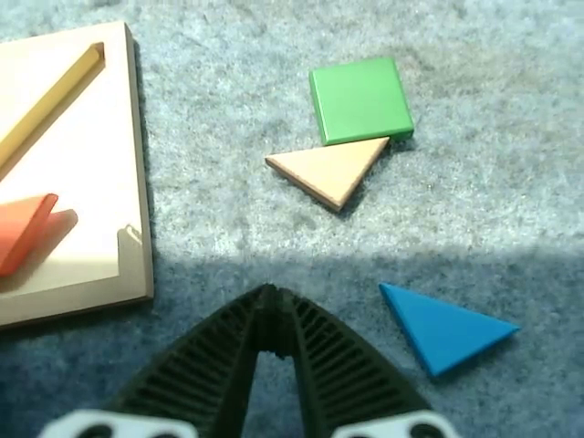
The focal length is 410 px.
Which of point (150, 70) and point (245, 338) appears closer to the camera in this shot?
point (245, 338)

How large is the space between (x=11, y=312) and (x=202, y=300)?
65 mm

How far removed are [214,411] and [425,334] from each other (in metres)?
0.082

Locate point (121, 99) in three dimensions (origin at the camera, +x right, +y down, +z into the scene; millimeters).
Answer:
(-73, -49, 168)

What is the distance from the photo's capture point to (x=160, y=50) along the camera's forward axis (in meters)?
0.185

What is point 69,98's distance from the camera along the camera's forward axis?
17.6 cm

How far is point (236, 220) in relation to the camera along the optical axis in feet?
0.525

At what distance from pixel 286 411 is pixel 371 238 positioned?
68 millimetres

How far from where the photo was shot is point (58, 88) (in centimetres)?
17.3

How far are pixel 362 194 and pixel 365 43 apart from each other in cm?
7.1

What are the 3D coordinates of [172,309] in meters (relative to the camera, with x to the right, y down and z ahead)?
(-0.047, 0.033, 0.151)

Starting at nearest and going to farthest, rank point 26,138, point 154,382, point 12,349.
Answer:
point 154,382
point 12,349
point 26,138

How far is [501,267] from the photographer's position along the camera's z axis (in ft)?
0.497

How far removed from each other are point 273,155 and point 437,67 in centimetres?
8.2

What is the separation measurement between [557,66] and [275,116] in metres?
0.121

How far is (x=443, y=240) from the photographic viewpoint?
155mm

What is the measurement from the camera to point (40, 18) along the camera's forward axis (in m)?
0.193

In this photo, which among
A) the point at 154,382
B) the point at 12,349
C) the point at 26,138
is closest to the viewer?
the point at 154,382

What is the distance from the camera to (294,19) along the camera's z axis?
0.612 ft

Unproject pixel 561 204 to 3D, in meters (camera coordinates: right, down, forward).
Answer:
(0.099, -0.006, 0.157)

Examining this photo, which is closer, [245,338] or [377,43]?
[245,338]

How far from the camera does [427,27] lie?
0.183m

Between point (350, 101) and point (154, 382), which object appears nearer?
point (154, 382)
